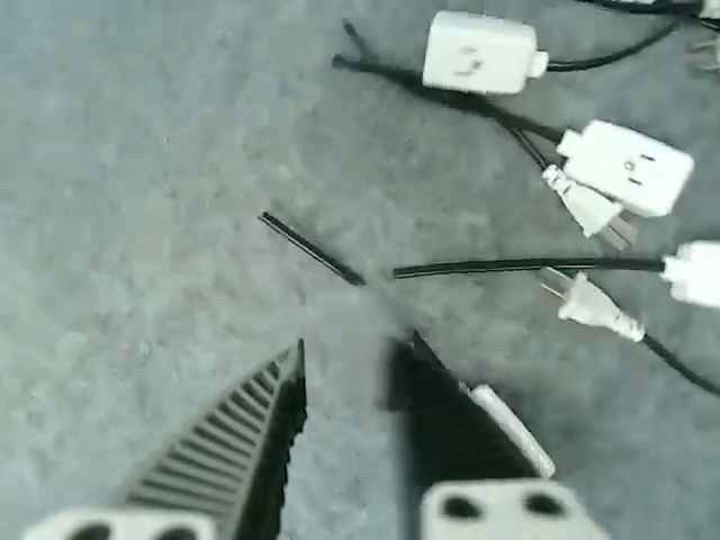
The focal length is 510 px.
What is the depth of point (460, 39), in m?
0.244
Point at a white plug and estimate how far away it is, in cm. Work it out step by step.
Pixel: (478, 53)
Edges: (428, 46), (547, 64)
Size in the image = sqrt((547 - 428)^2 + (64 - 46)^2) = 120 px
True size ≈ 5.7 cm
Depth = focal length * true size / size in the image = 510 * 5.7 / 120 = 24.2 cm
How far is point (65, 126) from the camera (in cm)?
28.7
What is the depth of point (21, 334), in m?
0.287
